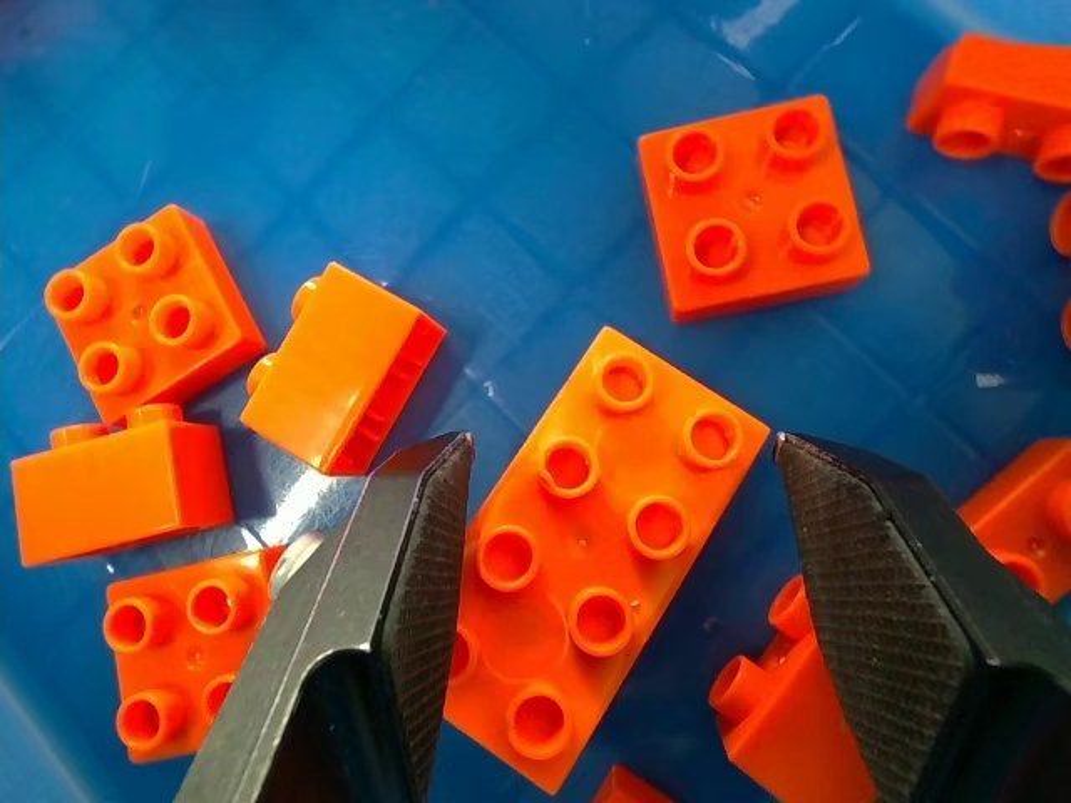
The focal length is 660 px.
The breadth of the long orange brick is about 31 millimetres.
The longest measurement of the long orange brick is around 62 millimetres.
